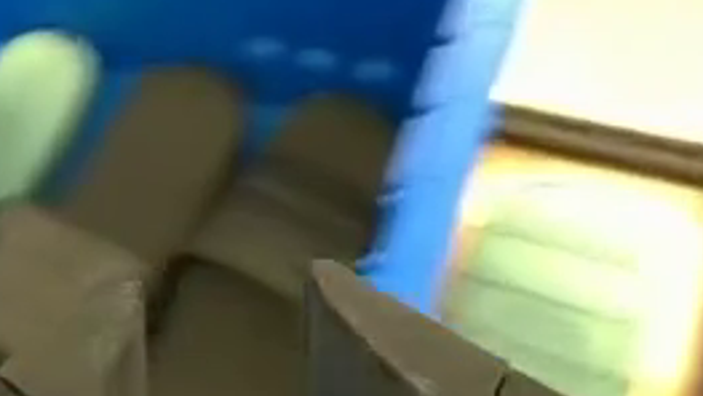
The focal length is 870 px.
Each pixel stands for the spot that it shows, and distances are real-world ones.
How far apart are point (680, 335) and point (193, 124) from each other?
0.893ft

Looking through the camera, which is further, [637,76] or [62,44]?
[637,76]

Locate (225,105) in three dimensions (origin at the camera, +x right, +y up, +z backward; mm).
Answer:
(-74, 54, -506)

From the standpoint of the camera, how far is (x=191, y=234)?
0.475 meters

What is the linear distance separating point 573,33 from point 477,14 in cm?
135.5

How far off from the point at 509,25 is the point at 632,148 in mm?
216

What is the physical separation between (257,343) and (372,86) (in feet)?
0.497

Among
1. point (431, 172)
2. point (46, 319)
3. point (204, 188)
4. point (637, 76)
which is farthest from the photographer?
point (637, 76)

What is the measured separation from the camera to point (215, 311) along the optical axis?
45.2cm

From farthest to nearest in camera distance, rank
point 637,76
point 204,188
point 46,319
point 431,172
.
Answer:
1. point 637,76
2. point 204,188
3. point 46,319
4. point 431,172

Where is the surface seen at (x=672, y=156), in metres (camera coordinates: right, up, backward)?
(0.167, 0.023, -0.513)

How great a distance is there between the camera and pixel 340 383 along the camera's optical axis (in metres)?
0.094

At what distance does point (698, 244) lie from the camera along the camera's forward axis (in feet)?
1.631

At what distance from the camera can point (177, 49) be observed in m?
0.519

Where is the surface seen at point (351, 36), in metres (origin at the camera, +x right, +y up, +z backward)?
(-0.001, 0.084, -0.459)

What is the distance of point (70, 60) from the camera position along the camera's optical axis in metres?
0.532

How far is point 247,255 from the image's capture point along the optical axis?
42.9 cm

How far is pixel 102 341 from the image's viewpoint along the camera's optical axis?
0.260 feet

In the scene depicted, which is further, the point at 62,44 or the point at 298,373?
the point at 62,44

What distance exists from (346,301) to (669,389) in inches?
15.87

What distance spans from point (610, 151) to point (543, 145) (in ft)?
0.114

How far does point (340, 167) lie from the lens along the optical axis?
473 mm

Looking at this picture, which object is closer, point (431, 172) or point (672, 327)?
point (431, 172)
